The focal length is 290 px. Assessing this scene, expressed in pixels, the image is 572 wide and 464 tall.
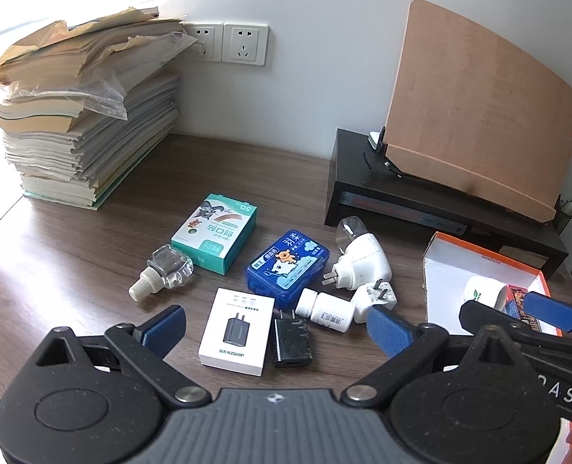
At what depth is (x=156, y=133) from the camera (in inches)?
19.80

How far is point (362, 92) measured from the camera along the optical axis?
1.571 ft

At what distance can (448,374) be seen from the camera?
6.0 centimetres

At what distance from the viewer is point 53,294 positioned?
0.26 m

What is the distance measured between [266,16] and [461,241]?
49.1 cm

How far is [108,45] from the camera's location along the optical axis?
0.811 feet

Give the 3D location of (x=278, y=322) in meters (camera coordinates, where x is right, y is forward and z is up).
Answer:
(-0.007, 0.268, -0.087)

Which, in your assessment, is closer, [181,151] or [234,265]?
[234,265]

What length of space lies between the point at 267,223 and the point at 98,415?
364 millimetres

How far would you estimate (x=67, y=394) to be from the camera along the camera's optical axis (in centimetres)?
4.6

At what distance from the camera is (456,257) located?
1.223ft

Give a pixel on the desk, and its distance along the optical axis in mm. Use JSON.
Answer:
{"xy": [84, 248], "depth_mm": 320}

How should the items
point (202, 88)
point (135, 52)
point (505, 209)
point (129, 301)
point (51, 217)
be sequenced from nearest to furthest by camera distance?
point (129, 301) < point (135, 52) < point (51, 217) < point (505, 209) < point (202, 88)

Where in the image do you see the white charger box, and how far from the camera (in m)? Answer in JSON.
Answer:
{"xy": [236, 332], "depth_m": 0.248}

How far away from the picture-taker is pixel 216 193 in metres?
0.44

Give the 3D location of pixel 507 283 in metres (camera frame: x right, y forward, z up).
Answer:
(0.361, 0.364, -0.079)

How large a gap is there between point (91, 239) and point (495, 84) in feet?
2.10

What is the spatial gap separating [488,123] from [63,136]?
61.3 centimetres

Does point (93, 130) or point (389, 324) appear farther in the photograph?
point (93, 130)
